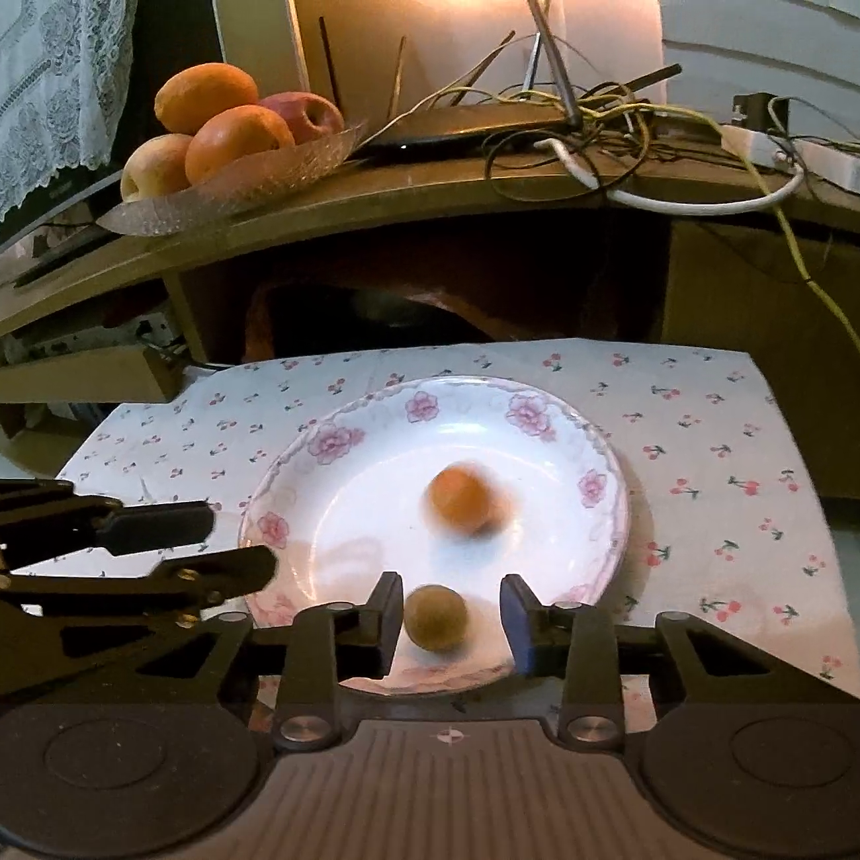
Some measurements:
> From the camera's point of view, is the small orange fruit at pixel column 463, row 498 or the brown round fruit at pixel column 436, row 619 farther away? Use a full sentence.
When the brown round fruit at pixel column 436, row 619 and the small orange fruit at pixel column 463, row 498 are compared by camera distance, the farther is the small orange fruit.
